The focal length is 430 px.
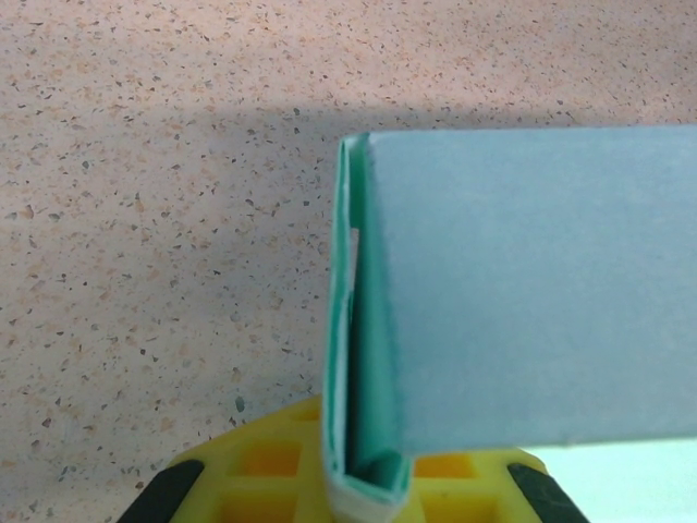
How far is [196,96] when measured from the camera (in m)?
0.204

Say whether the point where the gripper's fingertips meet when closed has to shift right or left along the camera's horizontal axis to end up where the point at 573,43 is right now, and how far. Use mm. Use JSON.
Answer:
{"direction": "right", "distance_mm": 156}

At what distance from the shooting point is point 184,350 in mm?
163

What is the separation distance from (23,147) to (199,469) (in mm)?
180

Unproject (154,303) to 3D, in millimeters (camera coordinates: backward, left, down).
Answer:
(-166, 77, 17)

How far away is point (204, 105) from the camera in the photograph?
20.4 centimetres

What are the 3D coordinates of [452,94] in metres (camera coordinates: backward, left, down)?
(-0.246, -0.061, -0.097)

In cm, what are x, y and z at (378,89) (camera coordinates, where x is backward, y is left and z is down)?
(-23.4, -1.7, -9.4)

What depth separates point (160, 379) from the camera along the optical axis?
0.157 m

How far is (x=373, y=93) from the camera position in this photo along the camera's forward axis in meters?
0.232

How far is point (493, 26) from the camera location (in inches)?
10.93

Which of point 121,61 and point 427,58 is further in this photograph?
point 427,58

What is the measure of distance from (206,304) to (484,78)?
0.209 meters

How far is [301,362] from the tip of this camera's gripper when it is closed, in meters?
0.082

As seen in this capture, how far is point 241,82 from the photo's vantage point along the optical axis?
214 mm

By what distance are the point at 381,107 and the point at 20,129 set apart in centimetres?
16.8

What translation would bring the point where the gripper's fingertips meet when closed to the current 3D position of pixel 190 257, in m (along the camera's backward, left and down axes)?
(-0.083, 0.067, -0.036)

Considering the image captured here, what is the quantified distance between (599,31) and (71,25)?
1.105 feet

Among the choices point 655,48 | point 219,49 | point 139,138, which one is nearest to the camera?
point 139,138

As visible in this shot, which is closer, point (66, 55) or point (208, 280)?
point (208, 280)

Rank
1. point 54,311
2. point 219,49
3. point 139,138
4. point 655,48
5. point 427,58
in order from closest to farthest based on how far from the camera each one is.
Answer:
point 54,311, point 139,138, point 219,49, point 427,58, point 655,48

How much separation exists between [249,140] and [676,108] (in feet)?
0.972

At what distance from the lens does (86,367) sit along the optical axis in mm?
153

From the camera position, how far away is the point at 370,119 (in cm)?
22.5

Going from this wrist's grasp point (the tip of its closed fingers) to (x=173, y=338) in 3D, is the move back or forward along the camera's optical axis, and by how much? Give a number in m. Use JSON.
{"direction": "forward", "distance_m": 0.070}

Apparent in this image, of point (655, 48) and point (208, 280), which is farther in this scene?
point (655, 48)

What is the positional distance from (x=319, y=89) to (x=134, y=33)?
9.5 centimetres
